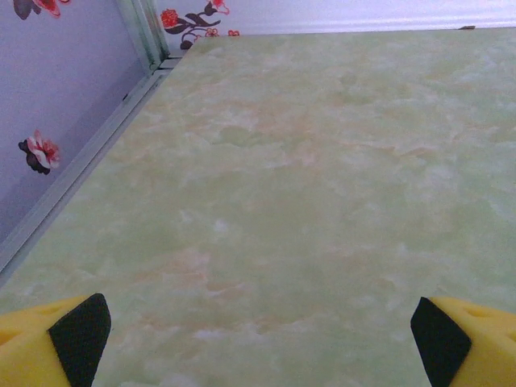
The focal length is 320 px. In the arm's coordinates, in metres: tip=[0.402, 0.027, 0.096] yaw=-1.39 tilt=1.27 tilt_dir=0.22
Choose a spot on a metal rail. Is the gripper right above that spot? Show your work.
Metal rail: pixel (72, 181)
Spot straight below the gripper: (279, 369)
Error right in the picture: about -0.192 m
Error up in the picture: about 0.166 m
Picture right, in the arm's axes = (cos(yaw), sin(yaw)) = (cos(-1.39), sin(-1.39)) = (0.180, -0.984)
Picture up, in the arm's axes = (-sin(yaw), cos(yaw)) = (0.984, 0.180)
Move = error right * picture right + error up * picture up = -0.192 * (0.180, -0.984) + 0.166 * (0.984, 0.180) = (0.129, 0.219) m
Goal = tip + move = (0.402, 0.027) + (0.129, 0.219) = (0.531, 0.246) m
Distance to move = sqrt(0.129^2 + 0.219^2) = 0.254 m
Lined up (within 0.02 m)? 0.254 >= 0.02, so no
